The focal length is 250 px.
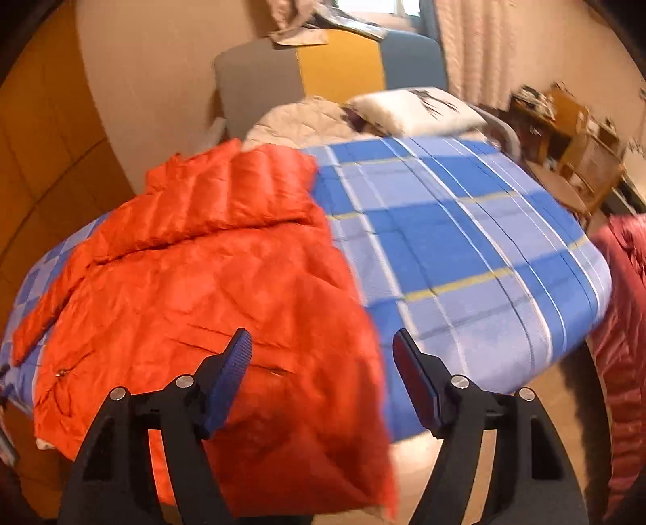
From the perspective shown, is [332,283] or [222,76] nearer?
[332,283]

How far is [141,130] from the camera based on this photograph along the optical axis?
3.501 feet

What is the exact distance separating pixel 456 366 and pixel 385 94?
924 mm

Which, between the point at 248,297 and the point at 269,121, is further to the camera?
the point at 269,121

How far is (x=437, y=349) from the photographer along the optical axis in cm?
21.8

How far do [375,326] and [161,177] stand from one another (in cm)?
47.9

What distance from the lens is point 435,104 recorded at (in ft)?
2.34

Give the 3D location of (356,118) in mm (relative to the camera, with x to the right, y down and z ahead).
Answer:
(134, -621, 880)

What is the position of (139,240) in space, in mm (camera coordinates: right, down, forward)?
(-282, -47, 306)

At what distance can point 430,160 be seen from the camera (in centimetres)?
45.5

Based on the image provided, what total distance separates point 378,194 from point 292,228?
6.69 inches

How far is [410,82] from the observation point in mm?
895

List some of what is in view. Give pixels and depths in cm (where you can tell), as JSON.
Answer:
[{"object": "orange puffer jacket", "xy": [210, 291], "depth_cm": 25.4}, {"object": "beige quilt", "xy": [299, 121], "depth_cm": 81.7}, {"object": "dark red garment", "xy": [622, 323]}, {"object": "blue plaid cover", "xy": [464, 259], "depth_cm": 28.5}, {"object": "white pillow", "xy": [412, 109], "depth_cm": 69.5}]

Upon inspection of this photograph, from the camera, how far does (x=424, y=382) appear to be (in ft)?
0.25

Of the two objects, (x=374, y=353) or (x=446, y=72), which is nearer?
(x=374, y=353)

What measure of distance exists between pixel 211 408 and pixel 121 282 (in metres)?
0.33

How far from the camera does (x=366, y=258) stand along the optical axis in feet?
0.99

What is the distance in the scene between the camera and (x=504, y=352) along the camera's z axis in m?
0.20
